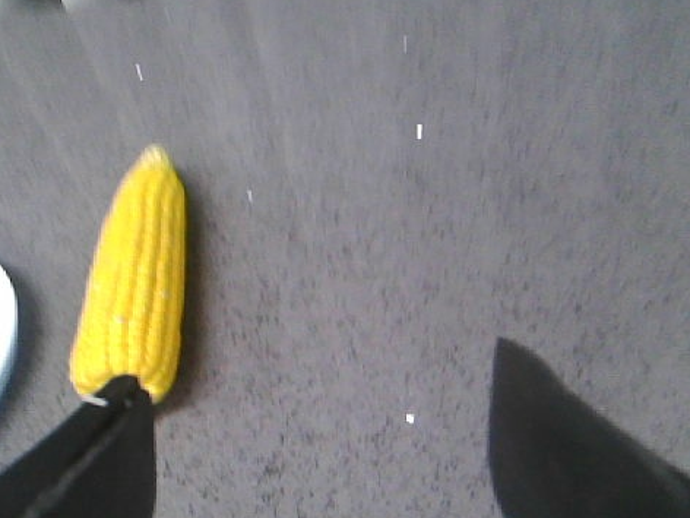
> Which is further off, the surface at <348, 318> or the surface at <468, 471>?
The surface at <348, 318>
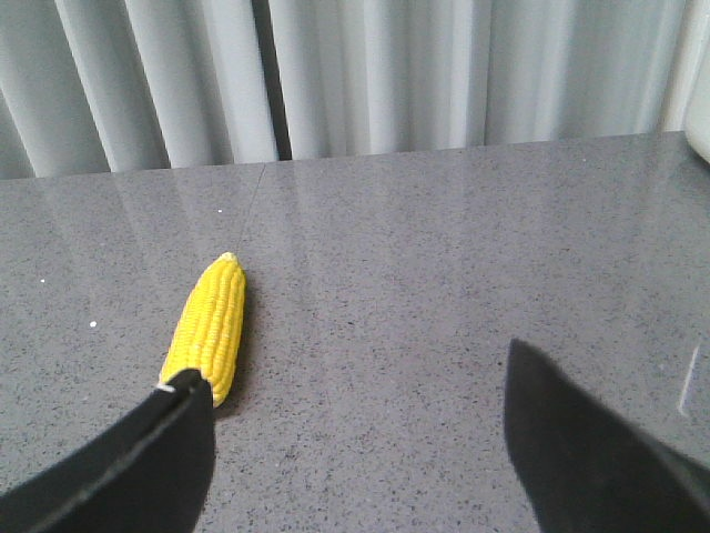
> Which is further off, the surface at <40, 376> or the surface at <643, 48>?
The surface at <643, 48>
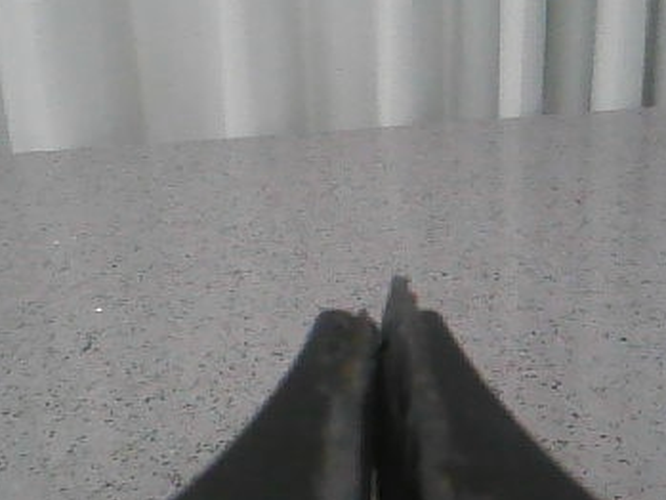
> Which is further off, the surface at <321, 499> or the surface at <384, 470>?
The surface at <384, 470>
